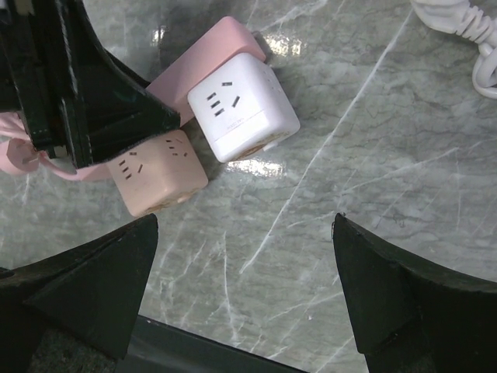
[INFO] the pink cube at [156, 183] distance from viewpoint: 23.9 cm.
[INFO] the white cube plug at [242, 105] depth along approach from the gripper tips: 8.9 cm.
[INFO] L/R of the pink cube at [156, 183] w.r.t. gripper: Left.
